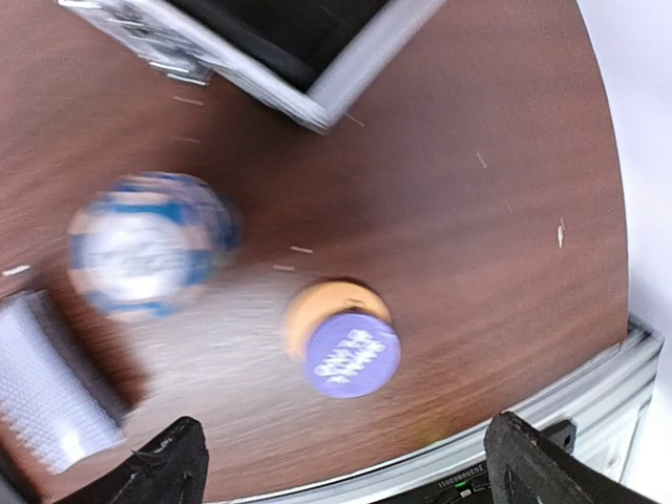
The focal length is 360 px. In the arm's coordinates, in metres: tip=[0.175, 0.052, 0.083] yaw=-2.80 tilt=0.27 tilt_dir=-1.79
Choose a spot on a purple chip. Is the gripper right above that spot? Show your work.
Purple chip: pixel (353, 349)
Spot straight below the gripper: (323, 343)
Error right in the picture ~ 0.014 m
Error up in the picture ~ -0.004 m
Picture right, in the arm's axes = (cos(yaw), sin(yaw)) = (cos(-2.80), sin(-2.80)) = (-0.942, -0.335)
Picture up, in the arm's axes = (-sin(yaw), cos(yaw)) = (0.335, -0.942)
Move = error right * picture right + error up * picture up = 0.014 * (-0.942, -0.335) + (-0.004) * (0.335, -0.942) = (-0.015, -0.001) m
New position = tip + move = (0.175, 0.052) + (-0.015, -0.001) = (0.160, 0.051) m
Distance to move = sqrt((-0.015)**2 + (-0.001)**2) = 0.015 m
Lined up (within 0.02 m)? 0.015 < 0.02, so yes
